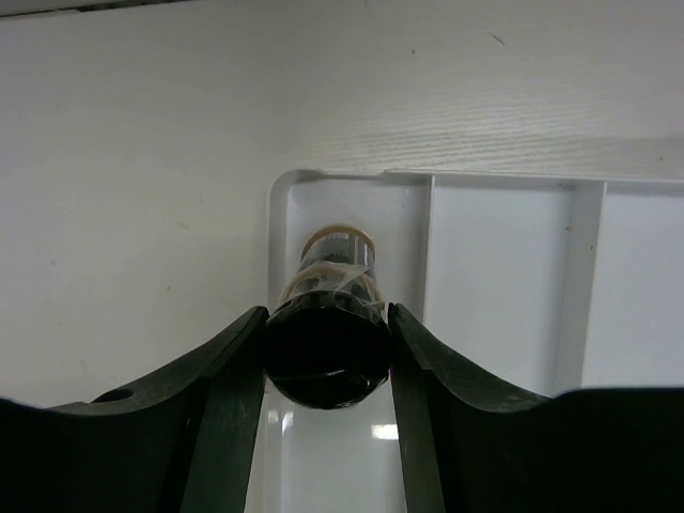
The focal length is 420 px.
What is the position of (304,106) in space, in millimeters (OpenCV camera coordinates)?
(-22, -85, 234)

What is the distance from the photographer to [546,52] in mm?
221

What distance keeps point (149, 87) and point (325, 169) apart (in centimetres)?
11.3

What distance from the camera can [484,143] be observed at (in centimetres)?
22.8

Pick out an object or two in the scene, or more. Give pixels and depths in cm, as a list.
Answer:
- tray (502, 299): 23.6 cm
- dark jar (327, 355): 12.2 cm

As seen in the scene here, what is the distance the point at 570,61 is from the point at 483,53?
0.149ft

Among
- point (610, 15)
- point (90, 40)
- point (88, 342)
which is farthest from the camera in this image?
point (88, 342)

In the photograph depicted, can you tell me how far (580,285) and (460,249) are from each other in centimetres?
6.8

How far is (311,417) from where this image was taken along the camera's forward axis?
255mm

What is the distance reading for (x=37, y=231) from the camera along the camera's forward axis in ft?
0.837

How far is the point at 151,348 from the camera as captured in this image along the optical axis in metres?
0.259

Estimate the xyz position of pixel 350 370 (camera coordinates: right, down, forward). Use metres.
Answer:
(0.002, 0.032, 0.122)

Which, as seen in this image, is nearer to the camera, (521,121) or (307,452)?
(521,121)

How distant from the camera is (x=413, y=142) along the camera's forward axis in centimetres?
23.1

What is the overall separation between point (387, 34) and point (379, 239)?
0.364 ft

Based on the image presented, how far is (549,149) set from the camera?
0.740 ft

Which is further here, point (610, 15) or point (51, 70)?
point (51, 70)

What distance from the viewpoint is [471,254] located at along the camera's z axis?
234 mm
